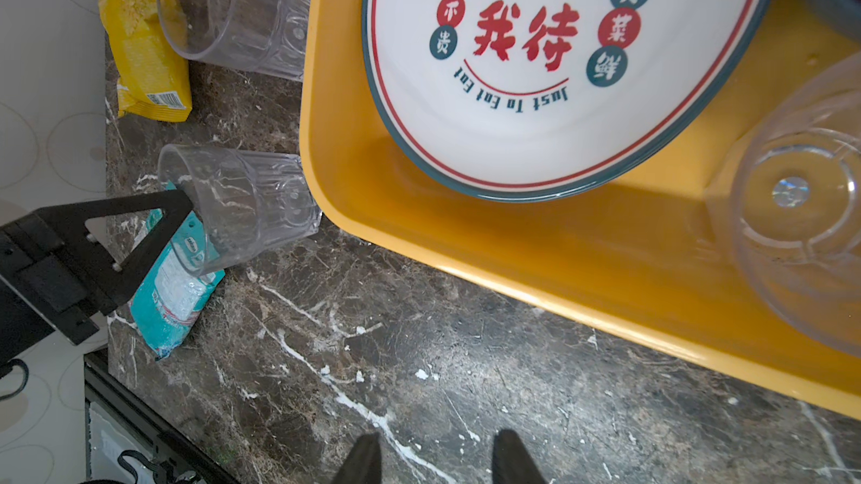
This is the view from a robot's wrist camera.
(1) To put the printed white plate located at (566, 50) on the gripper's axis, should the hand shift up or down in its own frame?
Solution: Up.
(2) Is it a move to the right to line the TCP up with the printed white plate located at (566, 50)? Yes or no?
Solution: Yes.
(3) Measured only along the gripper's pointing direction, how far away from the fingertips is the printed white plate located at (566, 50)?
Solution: 147mm.
